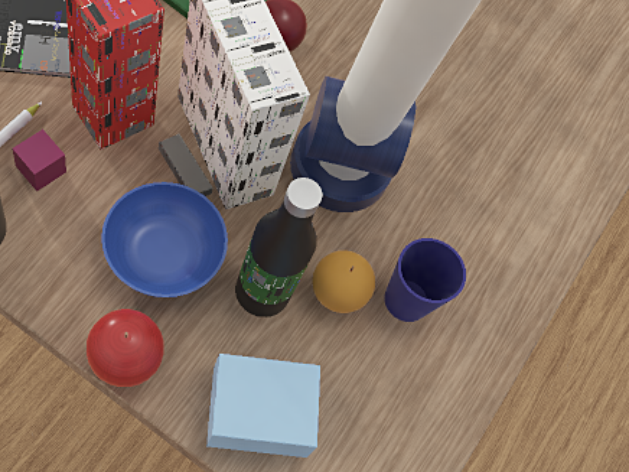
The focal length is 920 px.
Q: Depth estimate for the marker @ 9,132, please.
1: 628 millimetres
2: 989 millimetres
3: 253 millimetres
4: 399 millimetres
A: 2
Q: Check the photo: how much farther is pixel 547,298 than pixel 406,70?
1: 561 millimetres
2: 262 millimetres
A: 2
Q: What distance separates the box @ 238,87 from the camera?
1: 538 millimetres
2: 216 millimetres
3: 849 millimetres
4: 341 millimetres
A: 3
